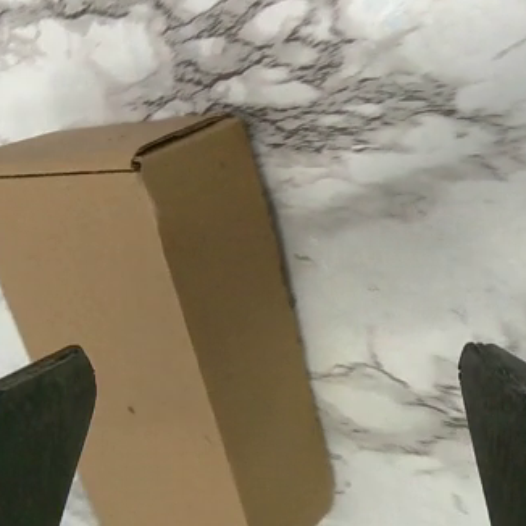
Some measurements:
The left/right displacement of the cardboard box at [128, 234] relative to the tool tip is 5cm left.
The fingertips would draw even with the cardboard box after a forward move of 5cm.
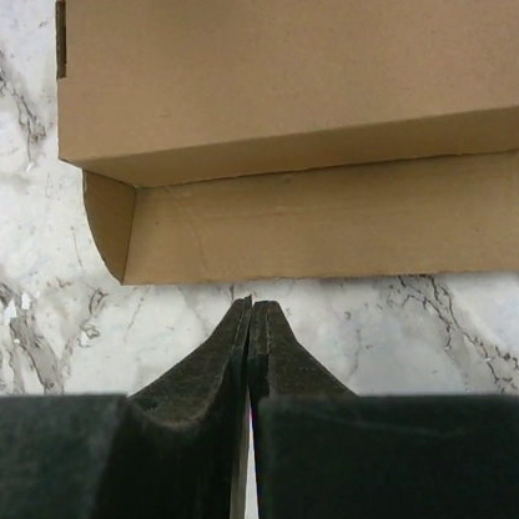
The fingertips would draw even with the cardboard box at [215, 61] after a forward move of 7cm.
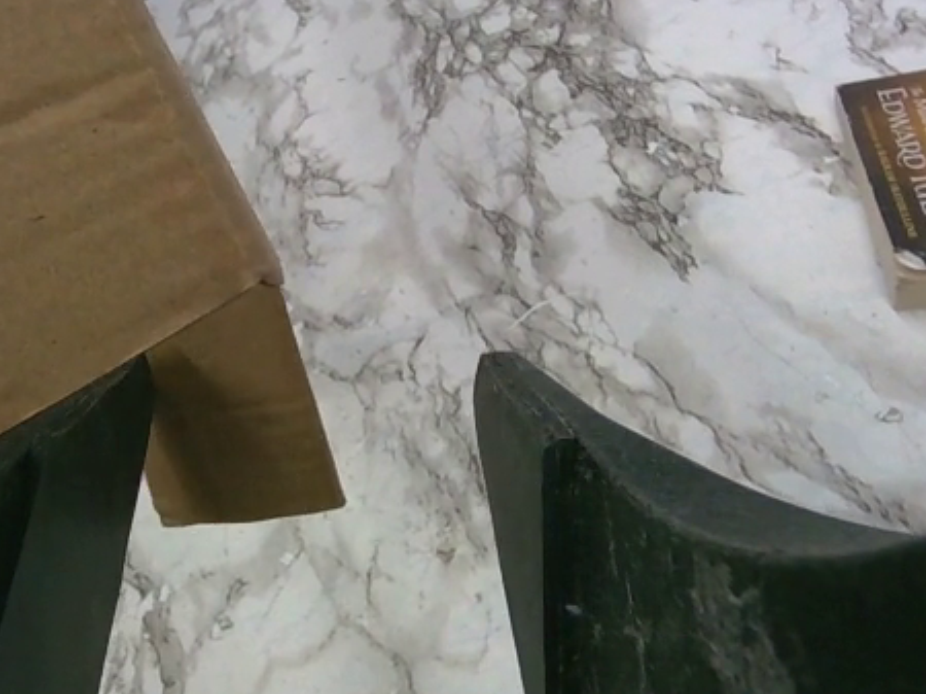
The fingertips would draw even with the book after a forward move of 19cm.
